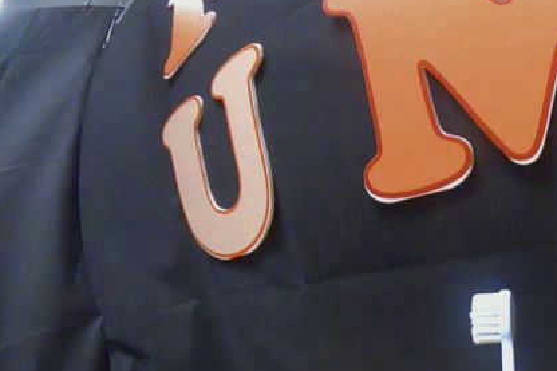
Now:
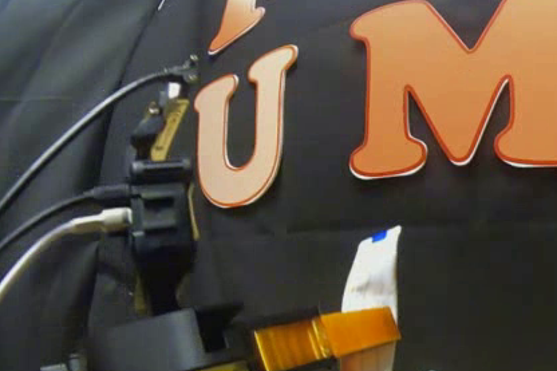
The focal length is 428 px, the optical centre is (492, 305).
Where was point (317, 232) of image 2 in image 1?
[345, 278]
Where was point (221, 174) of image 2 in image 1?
[211, 220]
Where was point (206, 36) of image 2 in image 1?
[159, 60]
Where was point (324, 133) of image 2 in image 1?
[321, 147]
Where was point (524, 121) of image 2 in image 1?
out of view
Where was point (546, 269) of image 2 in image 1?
out of view
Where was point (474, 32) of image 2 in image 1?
out of view
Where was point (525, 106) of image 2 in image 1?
out of view
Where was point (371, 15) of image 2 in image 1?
out of view
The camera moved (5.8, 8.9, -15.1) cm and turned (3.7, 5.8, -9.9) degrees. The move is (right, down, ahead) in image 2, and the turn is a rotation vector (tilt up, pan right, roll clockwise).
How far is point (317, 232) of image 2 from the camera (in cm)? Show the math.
Same point in image 1: (345, 278)
Lens distortion: too large to triangulate
Estimated depth ≈ 61.3 cm
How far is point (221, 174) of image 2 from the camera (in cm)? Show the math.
Same point in image 1: (211, 220)
Lens distortion: too large to triangulate
Estimated depth ≈ 65.7 cm
